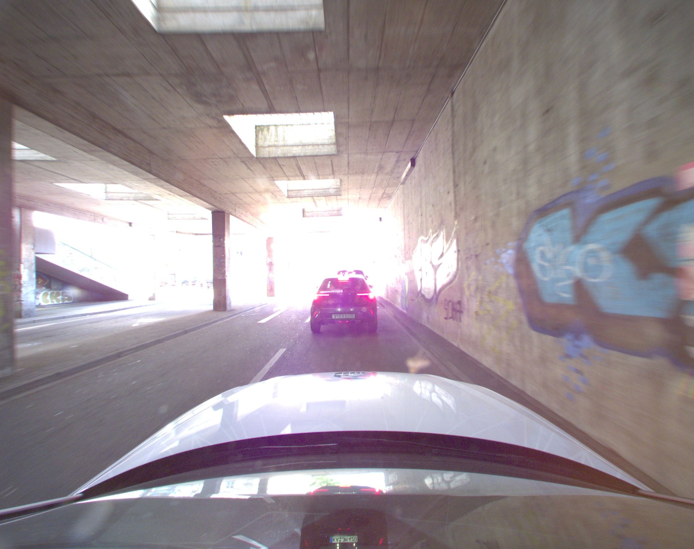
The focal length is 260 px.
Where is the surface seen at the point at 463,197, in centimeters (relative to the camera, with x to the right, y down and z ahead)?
(198, -130, 458)

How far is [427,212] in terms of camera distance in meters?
6.74

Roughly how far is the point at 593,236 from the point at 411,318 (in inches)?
245

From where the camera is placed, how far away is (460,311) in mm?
4801

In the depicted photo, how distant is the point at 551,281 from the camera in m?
2.66

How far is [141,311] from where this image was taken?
42.1ft

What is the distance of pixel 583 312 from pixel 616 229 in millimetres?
735

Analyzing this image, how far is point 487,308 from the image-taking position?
12.7 feet

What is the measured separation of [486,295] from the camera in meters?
3.93

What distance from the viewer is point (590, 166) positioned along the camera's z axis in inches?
87.0

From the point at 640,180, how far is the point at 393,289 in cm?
1033

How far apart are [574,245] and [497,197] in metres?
1.45

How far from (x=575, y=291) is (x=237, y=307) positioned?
40.6ft

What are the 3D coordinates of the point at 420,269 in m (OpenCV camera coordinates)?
(1.96, -0.10, 7.45)

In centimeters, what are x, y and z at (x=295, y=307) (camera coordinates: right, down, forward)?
(-265, 161, 1229)

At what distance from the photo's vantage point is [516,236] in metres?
3.18

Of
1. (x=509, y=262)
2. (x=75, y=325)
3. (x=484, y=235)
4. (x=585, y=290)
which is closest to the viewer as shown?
(x=585, y=290)

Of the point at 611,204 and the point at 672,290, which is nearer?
the point at 672,290

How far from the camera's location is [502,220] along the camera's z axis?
346 centimetres

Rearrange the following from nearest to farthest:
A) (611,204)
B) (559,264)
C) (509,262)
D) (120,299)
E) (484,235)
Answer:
(611,204), (559,264), (509,262), (484,235), (120,299)

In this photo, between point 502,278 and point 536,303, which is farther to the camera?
point 502,278

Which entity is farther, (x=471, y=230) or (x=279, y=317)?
(x=279, y=317)

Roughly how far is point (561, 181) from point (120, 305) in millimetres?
20106
